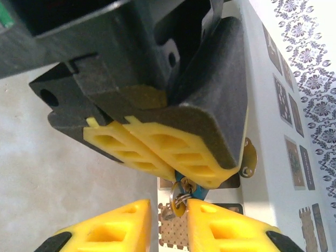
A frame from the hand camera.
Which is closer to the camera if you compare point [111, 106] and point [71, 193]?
point [111, 106]
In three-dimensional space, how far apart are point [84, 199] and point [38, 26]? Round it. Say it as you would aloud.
twelve centimetres
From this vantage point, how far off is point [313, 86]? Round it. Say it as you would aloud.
forty-six centimetres
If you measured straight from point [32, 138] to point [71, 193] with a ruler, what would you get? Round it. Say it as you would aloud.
four centimetres
